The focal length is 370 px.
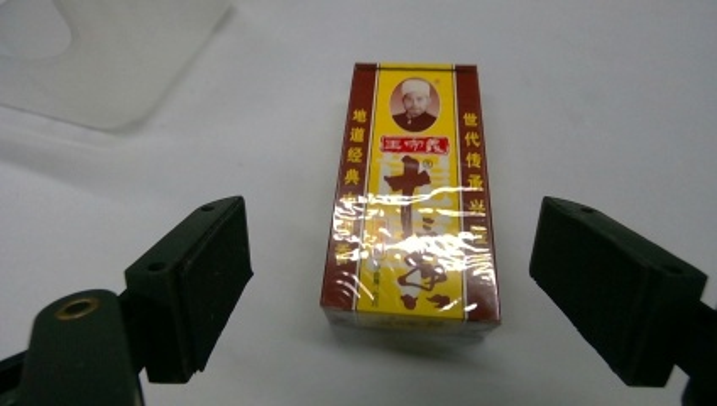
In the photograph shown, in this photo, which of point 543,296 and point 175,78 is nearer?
point 543,296

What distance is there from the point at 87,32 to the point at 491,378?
0.21 m

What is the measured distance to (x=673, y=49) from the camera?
21.1 centimetres

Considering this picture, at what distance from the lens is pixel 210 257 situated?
3.08 inches

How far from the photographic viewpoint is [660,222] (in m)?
0.16

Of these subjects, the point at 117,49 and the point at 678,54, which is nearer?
the point at 117,49

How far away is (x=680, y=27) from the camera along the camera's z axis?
0.22 metres

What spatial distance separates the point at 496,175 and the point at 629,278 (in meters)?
0.11

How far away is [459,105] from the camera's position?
16.0 centimetres

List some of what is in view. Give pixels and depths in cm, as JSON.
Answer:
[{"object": "box", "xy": [411, 195], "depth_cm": 14.0}]

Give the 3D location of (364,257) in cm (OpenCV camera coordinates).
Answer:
(0.3, 1.9, 12.9)

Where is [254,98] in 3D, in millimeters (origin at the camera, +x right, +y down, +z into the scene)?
(-57, -58, 204)

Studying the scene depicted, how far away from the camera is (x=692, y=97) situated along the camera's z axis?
0.19 m

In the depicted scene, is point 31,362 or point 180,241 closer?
point 31,362

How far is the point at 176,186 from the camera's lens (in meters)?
0.18

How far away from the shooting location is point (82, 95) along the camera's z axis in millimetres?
168

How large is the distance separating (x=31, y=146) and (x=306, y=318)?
0.588ft

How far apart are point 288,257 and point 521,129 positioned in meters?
0.13
